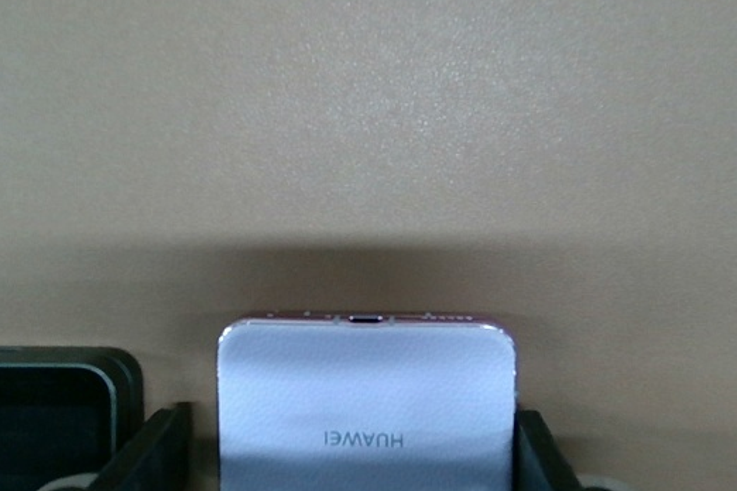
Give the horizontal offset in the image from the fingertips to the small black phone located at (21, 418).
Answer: 0.081 metres to the left
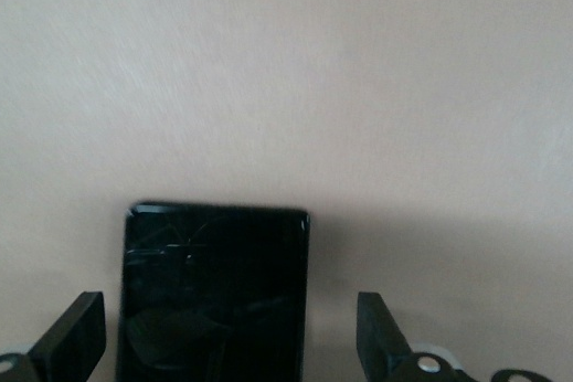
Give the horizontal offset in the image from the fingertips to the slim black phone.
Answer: 0.005 metres to the left
